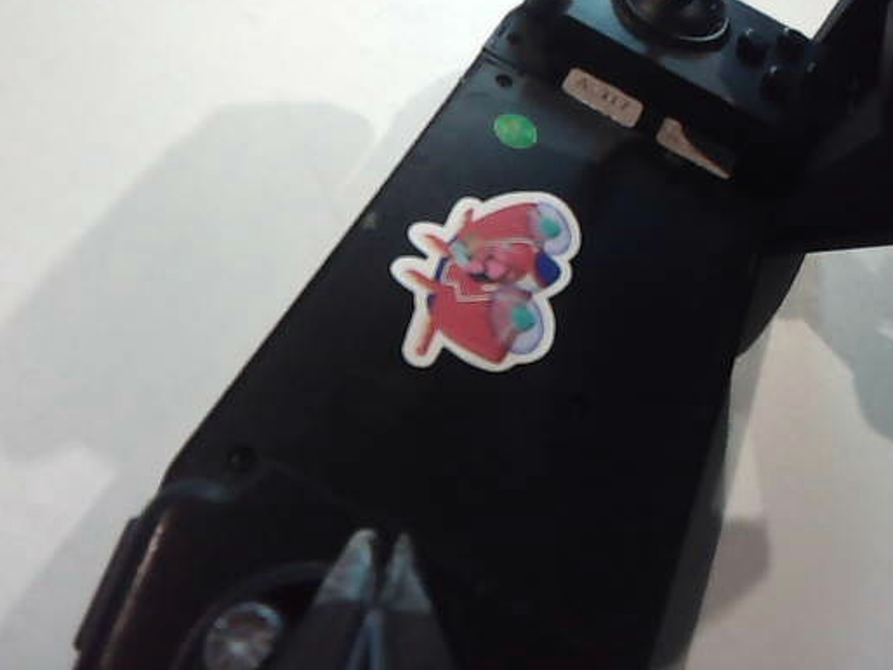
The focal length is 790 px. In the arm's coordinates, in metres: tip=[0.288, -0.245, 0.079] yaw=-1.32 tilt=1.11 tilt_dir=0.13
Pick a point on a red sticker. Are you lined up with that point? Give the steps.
Red sticker: pixel (487, 280)
Where the gripper would land if it went straight down: (323, 639)
Error right in the picture ≈ 0.020 m
Error up in the picture ≈ 0.060 m
Picture right, in the arm's axes = (cos(yaw), sin(yaw)) = (cos(-1.32), sin(-1.32)) = (0.248, -0.969)
Picture up, in the arm's axes = (-sin(yaw), cos(yaw)) = (0.969, 0.248)
Move = error right * picture right + error up * picture up = 0.020 * (0.248, -0.969) + 0.060 * (0.969, 0.248) = (0.063, -0.005) m
Goal = tip + move = (0.288, -0.245) + (0.063, -0.005) = (0.351, -0.250) m
Distance to move = sqrt(0.063^2 + (-0.005)^2) = 0.063 m
Lined up (within 0.02 m)? 0.063 >= 0.02, so no
